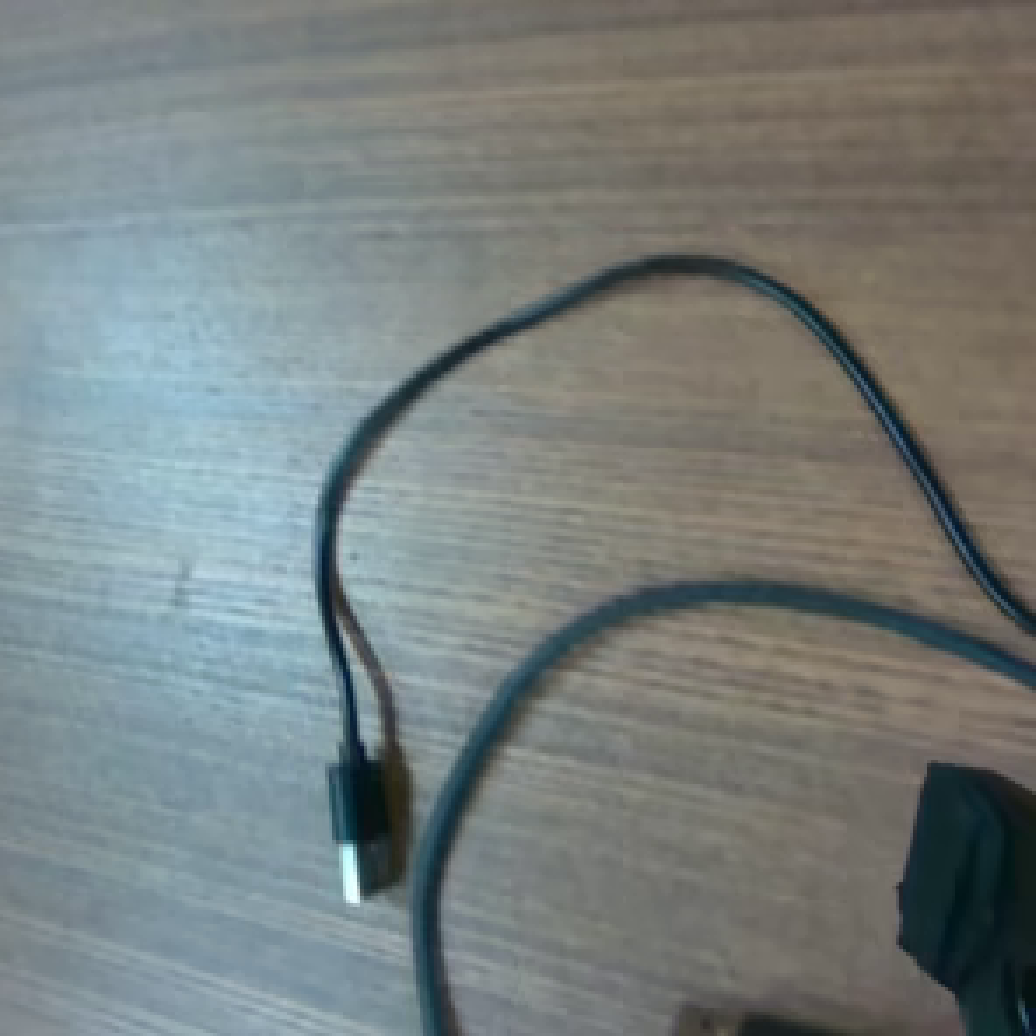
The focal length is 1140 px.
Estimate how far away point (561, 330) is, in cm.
26.2
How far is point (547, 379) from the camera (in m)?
0.260
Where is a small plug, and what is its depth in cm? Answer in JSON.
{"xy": [355, 775], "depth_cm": 25.0}
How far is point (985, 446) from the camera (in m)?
0.221
